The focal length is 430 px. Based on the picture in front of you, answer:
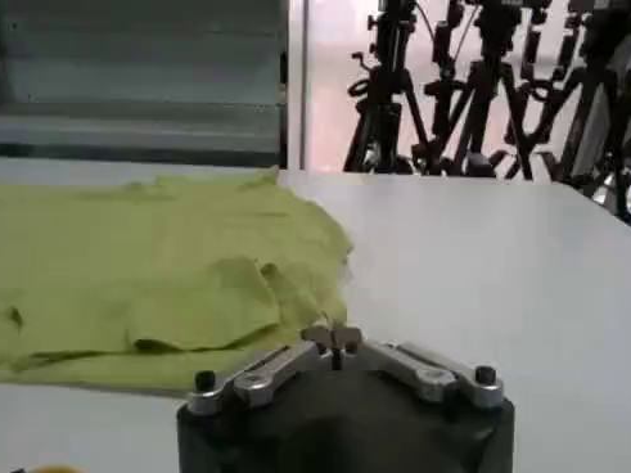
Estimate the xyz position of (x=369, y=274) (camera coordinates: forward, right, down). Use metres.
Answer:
(0.339, 0.043, 0.030)

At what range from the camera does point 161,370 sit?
0.232m

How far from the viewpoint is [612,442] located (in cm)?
20.1

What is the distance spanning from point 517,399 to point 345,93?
1.208 meters

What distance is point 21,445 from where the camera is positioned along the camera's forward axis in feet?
0.629

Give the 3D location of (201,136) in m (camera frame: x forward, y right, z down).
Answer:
(1.016, -0.271, -0.236)

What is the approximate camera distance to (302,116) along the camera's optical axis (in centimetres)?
130.9

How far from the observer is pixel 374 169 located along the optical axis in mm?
1058

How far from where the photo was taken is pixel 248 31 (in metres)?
1.238

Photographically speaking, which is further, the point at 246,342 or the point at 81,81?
the point at 81,81

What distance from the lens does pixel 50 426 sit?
0.202 m

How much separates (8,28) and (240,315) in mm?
1466

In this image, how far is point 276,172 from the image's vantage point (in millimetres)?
546

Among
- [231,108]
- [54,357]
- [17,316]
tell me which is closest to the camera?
[54,357]

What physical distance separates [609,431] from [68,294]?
0.336 m

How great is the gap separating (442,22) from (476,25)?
0.109 metres

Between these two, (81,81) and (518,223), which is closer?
(518,223)

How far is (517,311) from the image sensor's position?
0.298 meters

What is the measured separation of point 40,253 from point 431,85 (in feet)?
3.055

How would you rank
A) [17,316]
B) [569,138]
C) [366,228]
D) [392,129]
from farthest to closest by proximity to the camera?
[569,138]
[392,129]
[366,228]
[17,316]

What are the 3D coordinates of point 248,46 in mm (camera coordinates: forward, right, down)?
(1254, -195, -554)

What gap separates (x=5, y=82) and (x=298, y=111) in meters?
0.901

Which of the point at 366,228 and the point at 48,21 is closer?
the point at 366,228
